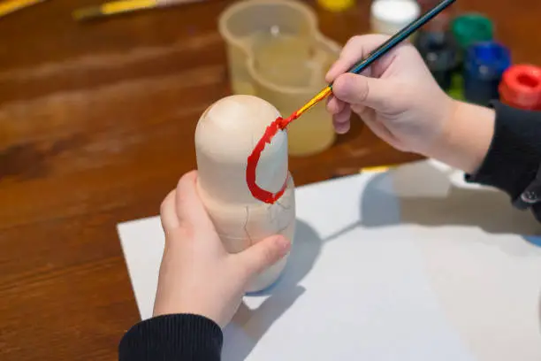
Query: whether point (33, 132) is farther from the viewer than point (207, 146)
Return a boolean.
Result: true
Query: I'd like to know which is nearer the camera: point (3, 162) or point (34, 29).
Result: point (3, 162)
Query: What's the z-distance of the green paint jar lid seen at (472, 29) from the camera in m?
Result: 0.741 metres
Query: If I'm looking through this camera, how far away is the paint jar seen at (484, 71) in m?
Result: 0.691 metres
